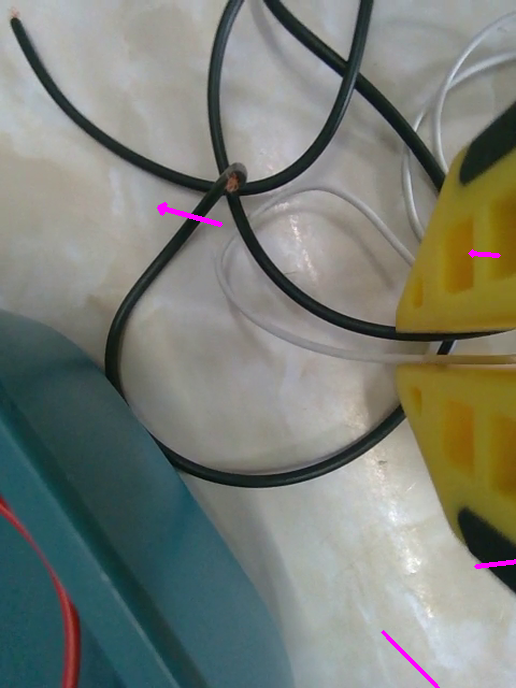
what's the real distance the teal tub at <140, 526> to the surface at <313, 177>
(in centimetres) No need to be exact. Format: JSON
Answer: {"value_cm": 9}
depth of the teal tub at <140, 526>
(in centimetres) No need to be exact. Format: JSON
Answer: {"value_cm": 6}
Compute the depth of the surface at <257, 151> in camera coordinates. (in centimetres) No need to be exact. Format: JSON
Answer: {"value_cm": 11}
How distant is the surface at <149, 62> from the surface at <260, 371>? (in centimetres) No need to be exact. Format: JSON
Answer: {"value_cm": 9}
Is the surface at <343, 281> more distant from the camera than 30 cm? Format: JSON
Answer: {"value": false}
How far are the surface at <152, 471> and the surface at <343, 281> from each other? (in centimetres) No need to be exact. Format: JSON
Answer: {"value_cm": 7}
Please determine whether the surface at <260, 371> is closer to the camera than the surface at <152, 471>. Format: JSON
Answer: {"value": false}
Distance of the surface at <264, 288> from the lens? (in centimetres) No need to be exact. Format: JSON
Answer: {"value_cm": 11}
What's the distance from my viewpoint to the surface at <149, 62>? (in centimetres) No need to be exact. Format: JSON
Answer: {"value_cm": 12}
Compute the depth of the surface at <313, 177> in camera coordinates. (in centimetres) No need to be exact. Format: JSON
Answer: {"value_cm": 11}
